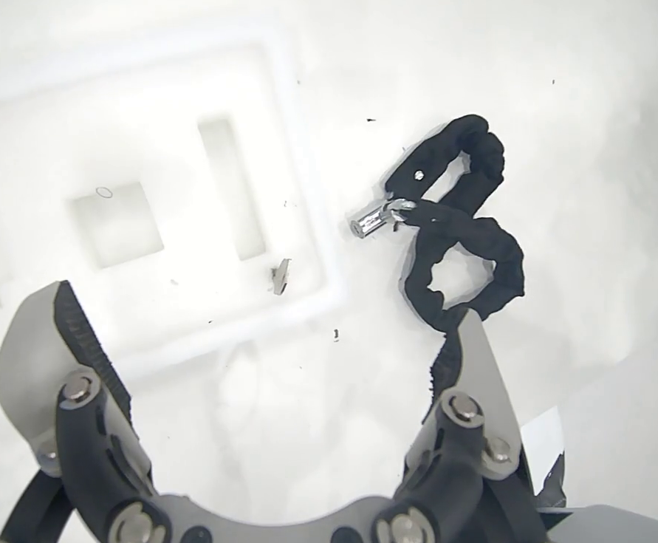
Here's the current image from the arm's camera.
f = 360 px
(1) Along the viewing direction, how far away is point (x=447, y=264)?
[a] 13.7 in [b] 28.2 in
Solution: [a] 13.7 in
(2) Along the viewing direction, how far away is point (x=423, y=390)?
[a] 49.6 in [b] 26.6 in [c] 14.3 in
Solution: [c] 14.3 in
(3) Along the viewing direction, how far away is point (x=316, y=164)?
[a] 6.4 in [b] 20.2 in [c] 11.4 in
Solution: [c] 11.4 in
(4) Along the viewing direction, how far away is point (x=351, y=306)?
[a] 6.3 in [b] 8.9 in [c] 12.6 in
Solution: [c] 12.6 in
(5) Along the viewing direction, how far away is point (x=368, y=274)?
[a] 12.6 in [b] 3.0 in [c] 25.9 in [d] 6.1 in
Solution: [a] 12.6 in
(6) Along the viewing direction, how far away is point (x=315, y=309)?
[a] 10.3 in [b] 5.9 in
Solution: [a] 10.3 in
